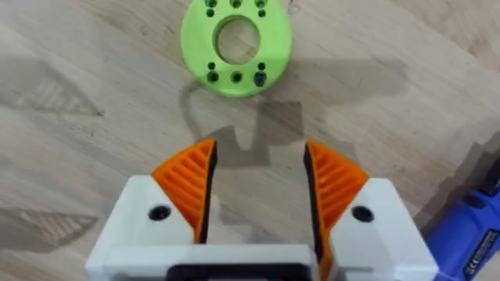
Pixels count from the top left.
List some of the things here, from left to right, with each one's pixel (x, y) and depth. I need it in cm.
1. green ring: [201, 23], 22.2 cm
2. blue power tool: [466, 236], 23.9 cm

